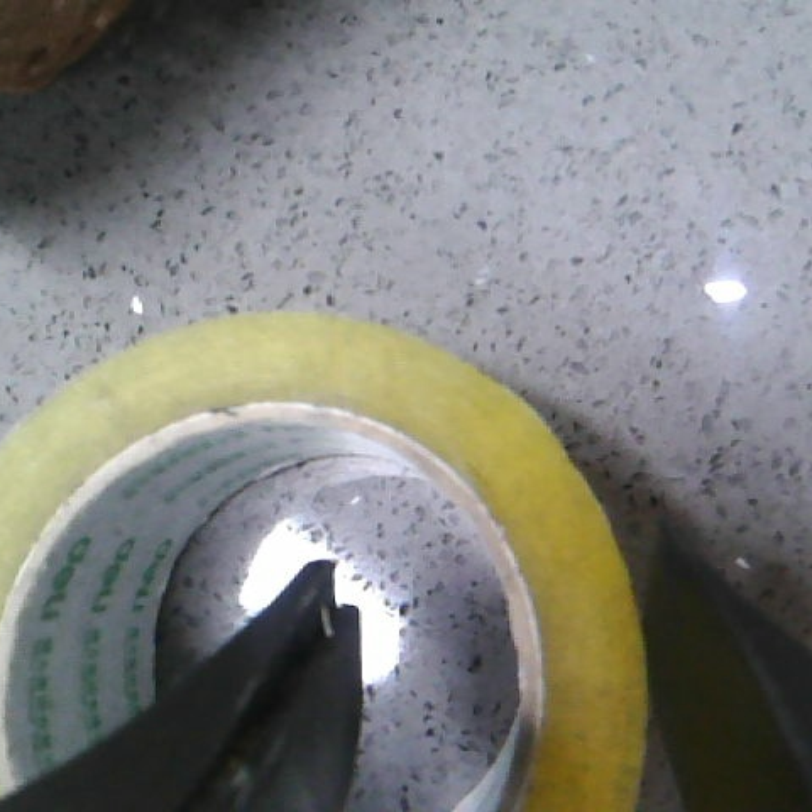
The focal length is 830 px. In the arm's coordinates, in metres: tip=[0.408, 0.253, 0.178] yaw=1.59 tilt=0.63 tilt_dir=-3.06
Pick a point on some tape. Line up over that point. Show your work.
Tape: pixel (68, 533)
Spot straight below the gripper: (504, 615)
Gap right in the picture ≈ -0.066 m
Gap up in the picture ≈ 0.013 m
Picture right, in the arm's axes = (cos(yaw), sin(yaw)) = (cos(1.59), sin(1.59)) = (-0.019, 1.000)
Picture up, in the arm's axes = (-sin(yaw), cos(yaw)) = (-1.000, -0.019)
Move = gap right × picture right + gap up × picture up = -0.066 × (-0.019, 1.000) + 0.013 × (-1.000, -0.019) = (-0.012, -0.066) m
Target = tip + move = (0.408, 0.253) + (-0.012, -0.066) = (0.396, 0.187) m
Length of the move = √((-0.012)² + (-0.066)²) = 0.067 m
Lined up before the move (within 0.02 m)? 0.067 ≥ 0.02, so no
